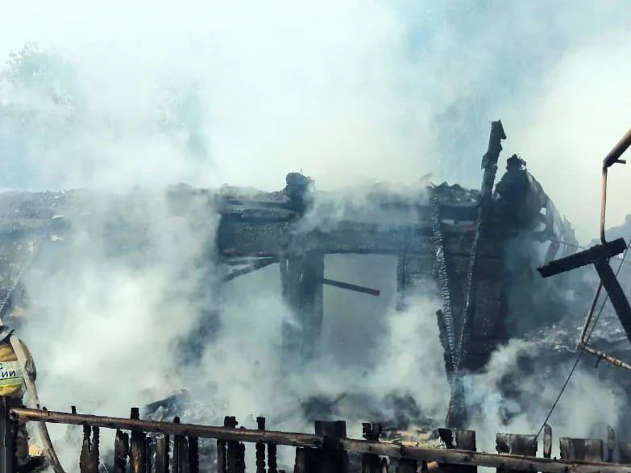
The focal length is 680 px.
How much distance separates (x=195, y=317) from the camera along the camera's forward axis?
48.8 feet

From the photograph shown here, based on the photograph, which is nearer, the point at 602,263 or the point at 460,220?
the point at 602,263

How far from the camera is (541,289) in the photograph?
612 inches

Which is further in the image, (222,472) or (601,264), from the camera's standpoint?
(601,264)

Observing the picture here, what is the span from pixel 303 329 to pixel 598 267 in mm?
8625

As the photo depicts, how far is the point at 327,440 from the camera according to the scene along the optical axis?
4.46m

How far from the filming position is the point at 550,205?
52.9 ft

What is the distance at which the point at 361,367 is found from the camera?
15.9m

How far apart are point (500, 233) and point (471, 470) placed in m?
11.3

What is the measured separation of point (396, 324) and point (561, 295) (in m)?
3.70

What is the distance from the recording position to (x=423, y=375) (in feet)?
47.9

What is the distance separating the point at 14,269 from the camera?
51.4 feet

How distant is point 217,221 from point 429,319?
5.06 m

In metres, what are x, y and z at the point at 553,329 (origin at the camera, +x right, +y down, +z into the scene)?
(4.72, 1.86, 14.26)

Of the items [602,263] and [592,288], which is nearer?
[602,263]

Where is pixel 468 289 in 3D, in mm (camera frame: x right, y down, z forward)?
(3150, 1109, 14624)

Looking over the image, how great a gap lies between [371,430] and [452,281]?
10565 mm

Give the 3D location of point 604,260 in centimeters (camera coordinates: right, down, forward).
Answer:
(272, 23, 681)

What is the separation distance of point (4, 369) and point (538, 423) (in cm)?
895

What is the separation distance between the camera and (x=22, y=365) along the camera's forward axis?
646 cm

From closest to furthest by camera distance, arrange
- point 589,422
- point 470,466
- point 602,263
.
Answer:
point 470,466
point 602,263
point 589,422

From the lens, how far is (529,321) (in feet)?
49.5

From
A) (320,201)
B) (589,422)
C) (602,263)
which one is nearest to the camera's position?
(602,263)
